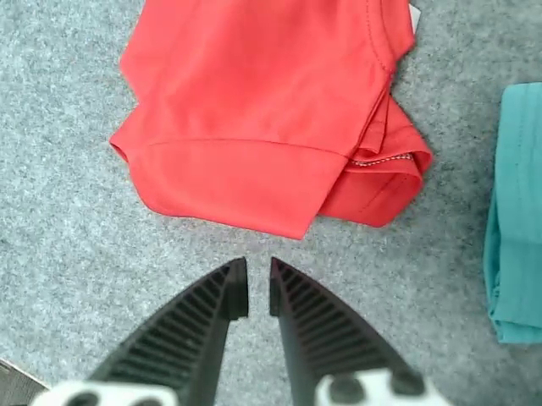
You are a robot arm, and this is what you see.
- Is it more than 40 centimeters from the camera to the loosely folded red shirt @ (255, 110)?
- No
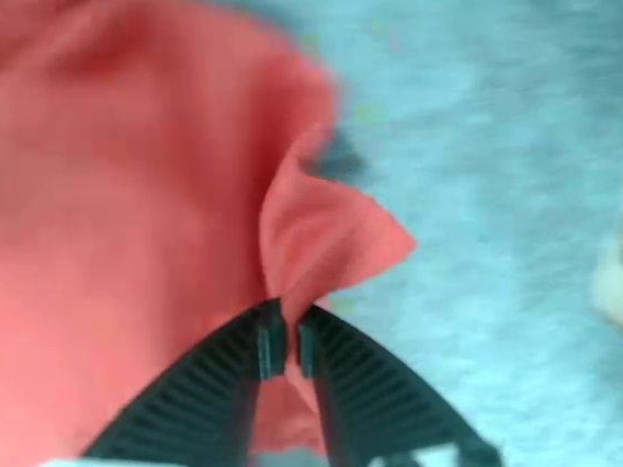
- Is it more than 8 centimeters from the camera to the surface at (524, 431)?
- Yes
